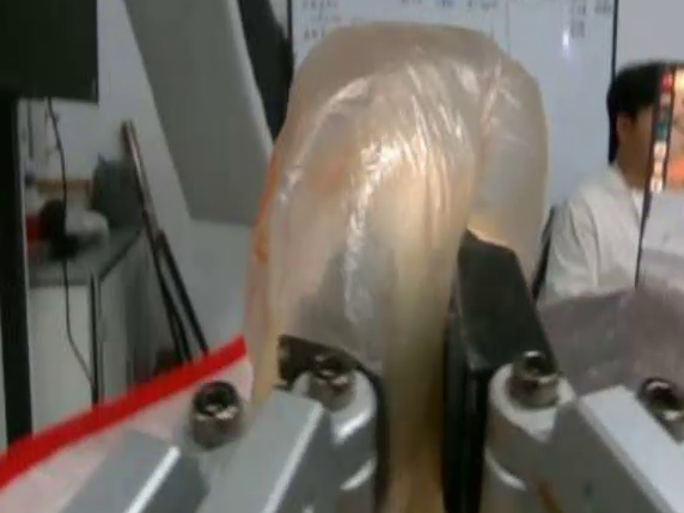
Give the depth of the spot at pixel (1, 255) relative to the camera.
1.21 meters
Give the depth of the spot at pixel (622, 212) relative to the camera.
1.84 meters
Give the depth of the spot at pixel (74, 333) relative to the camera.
1.67 meters
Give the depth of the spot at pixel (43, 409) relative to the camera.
1.56 meters
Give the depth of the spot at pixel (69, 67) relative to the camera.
1.27 meters
